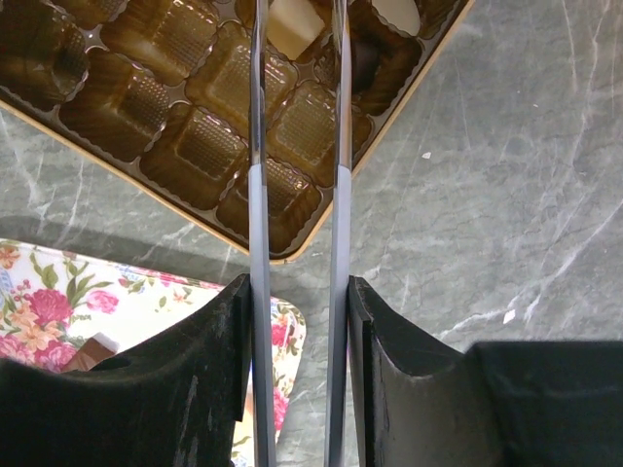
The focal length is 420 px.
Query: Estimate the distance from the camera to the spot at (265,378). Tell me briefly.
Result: Estimated at 5.1 inches.
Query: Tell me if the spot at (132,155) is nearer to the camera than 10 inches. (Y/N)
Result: Y
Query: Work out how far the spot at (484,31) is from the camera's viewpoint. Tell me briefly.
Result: About 9.8 inches from the camera.
